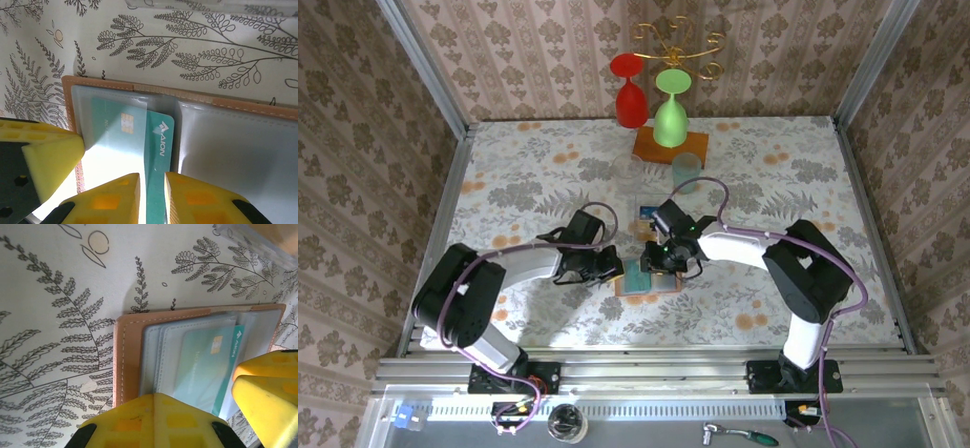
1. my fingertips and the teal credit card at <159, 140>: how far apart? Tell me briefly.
The gap is 0.8 in.
